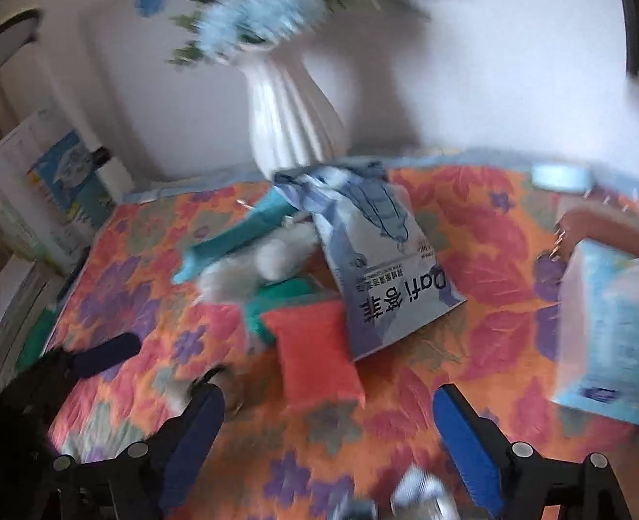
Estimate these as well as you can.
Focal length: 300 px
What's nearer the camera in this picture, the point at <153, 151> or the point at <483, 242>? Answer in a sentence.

Out of the point at <153, 151> and the point at <483, 242>, closest to the camera is the point at <483, 242>.

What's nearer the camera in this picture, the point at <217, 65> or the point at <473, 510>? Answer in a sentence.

Out of the point at <217, 65> and the point at <473, 510>, closest to the camera is the point at <473, 510>.

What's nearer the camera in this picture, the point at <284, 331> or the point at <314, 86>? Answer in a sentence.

Out of the point at <284, 331> and the point at <314, 86>, closest to the camera is the point at <284, 331>.

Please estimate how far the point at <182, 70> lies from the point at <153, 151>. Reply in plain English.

Straight-line distance, the point at <182, 70> to the point at <153, 151>: 6.7 inches.

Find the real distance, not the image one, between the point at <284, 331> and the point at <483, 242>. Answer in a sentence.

The Euclidean distance from the point at <284, 331> to the point at <483, 242> measures 6.7 inches.

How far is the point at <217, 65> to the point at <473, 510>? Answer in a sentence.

A straight line from the point at <217, 65> to the point at <473, 510> would be 20.2 inches long.

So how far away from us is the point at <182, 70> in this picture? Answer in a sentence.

The distance between the camera and the point at <182, 70> comes out to 13.4 inches.

